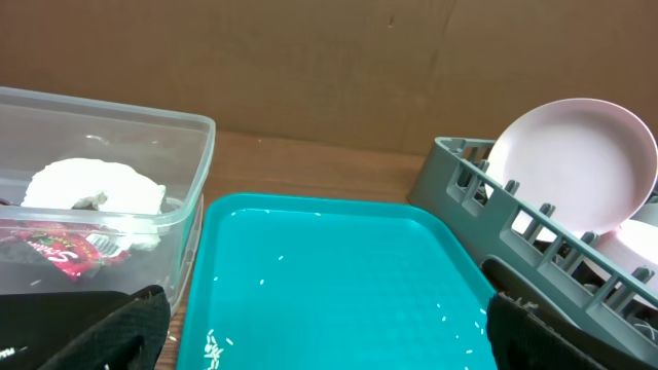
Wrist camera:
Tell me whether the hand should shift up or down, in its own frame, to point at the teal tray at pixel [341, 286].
To aim directly at the teal tray at pixel [341, 286], the end effector must shift, in its own frame, down.
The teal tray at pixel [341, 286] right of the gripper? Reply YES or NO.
YES
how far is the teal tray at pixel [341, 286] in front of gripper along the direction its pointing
Projected onto the approach axis, the distance from the fingertips to the teal tray at pixel [341, 286] comes to 18.1 cm.
